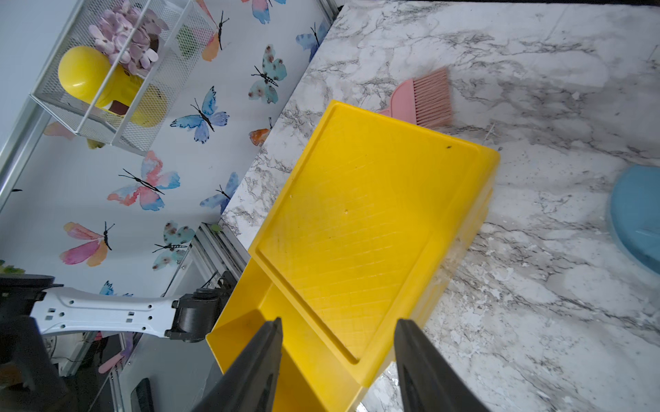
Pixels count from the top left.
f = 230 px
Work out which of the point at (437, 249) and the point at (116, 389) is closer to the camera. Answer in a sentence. When the point at (437, 249) and the point at (116, 389) are compared by distance to the camera, the closer is the point at (437, 249).
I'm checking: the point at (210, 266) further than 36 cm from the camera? yep
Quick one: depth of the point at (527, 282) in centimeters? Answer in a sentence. The camera sees the point at (527, 282) at a depth of 31.7 cm.
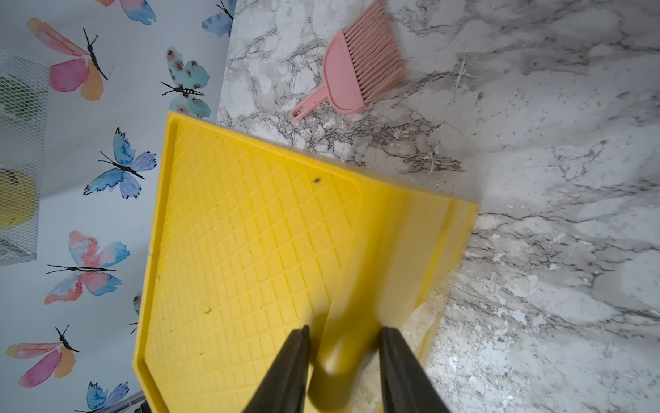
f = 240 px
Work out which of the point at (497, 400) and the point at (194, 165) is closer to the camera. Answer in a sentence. When the point at (497, 400) and the point at (194, 165) are compared by distance to the camera, the closer is the point at (194, 165).
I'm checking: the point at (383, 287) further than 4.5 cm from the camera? yep
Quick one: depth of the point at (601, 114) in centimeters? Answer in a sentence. The camera sees the point at (601, 114) at a depth of 19.8 cm.
